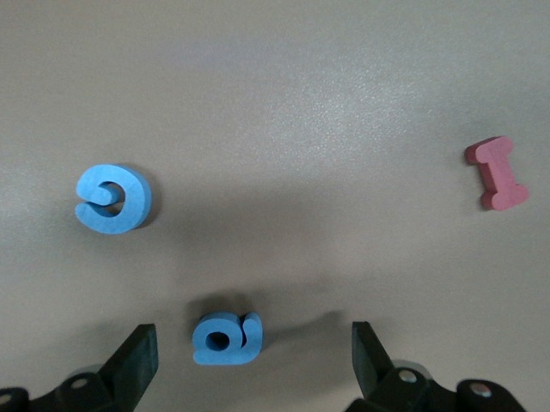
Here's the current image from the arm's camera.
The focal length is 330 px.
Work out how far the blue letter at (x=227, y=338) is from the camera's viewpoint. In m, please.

Roughly 0.166 m.

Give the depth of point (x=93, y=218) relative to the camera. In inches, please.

Roughly 5.8 in.

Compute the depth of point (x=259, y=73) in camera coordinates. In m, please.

Roughly 0.150 m.

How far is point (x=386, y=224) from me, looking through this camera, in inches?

Roughly 6.3 in.

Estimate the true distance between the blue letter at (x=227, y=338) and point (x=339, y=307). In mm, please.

Roughly 58 mm.

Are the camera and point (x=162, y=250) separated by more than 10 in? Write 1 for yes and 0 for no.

0

